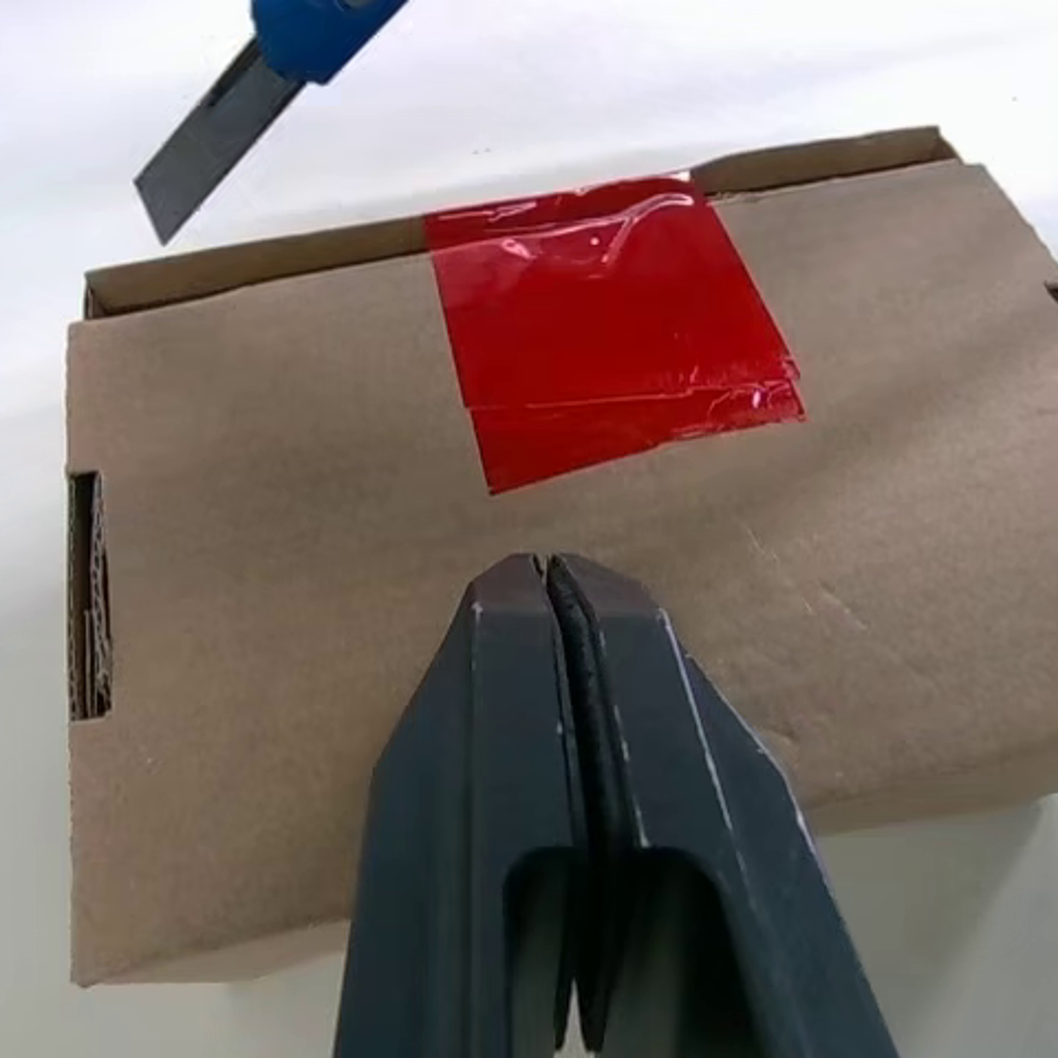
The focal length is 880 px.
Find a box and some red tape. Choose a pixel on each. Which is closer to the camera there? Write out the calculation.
Box: at (926, 578), depth ≈ 10.1 cm
Red tape: at (611, 331), depth ≈ 12.2 cm
Depths: 10.1 < 12.2
Closer to the camera: box
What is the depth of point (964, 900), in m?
0.129
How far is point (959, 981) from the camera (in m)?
0.124
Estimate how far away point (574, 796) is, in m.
0.061
